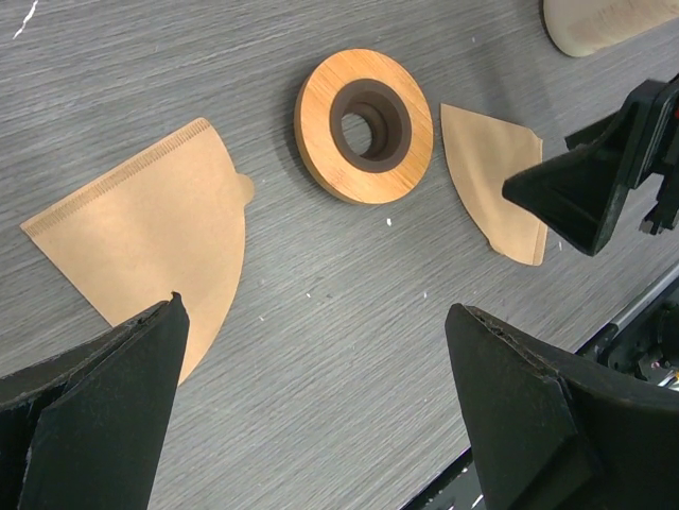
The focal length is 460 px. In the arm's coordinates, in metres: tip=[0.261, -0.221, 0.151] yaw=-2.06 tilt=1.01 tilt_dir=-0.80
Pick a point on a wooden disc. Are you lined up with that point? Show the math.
Wooden disc: pixel (361, 85)
Going straight down, the gripper lands at: (219, 301)
Offset right in the picture ≈ 0.082 m
Offset up in the picture ≈ 0.136 m
Picture right, in the arm's axes = (cos(yaw), sin(yaw)) = (cos(-2.06), sin(-2.06)) = (-0.470, -0.883)
Picture up, in the arm's axes = (-sin(yaw), cos(yaw)) = (0.883, -0.470)
Move = offset right * picture right + offset up * picture up = 0.082 * (-0.470, -0.883) + 0.136 * (0.883, -0.470) = (0.082, -0.136) m
Target = tip + move = (0.261, -0.221) + (0.082, -0.136) = (0.343, -0.357) m
Length of the move = sqrt(0.082^2 + (-0.136)^2) = 0.159 m
Lined up (within 0.02 m)? 0.159 >= 0.02, so no
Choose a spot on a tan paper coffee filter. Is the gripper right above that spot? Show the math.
Tan paper coffee filter: pixel (139, 238)
Going straight down, the gripper lands at: (219, 301)
Offset right in the picture ≈ -0.046 m
Offset up in the picture ≈ 0.035 m
Picture right, in the arm's axes = (cos(yaw), sin(yaw)) = (cos(-2.06), sin(-2.06)) = (-0.470, -0.883)
Picture up, in the arm's axes = (-sin(yaw), cos(yaw)) = (0.883, -0.470)
Move = offset right * picture right + offset up * picture up = -0.046 * (-0.470, -0.883) + 0.035 * (0.883, -0.470) = (0.053, 0.024) m
Target = tip + move = (0.261, -0.221) + (0.053, 0.024) = (0.314, -0.197) m
Length of the move = sqrt(0.053^2 + 0.024^2) = 0.058 m
Lined up (within 0.02 m)? 0.058 >= 0.02, so no
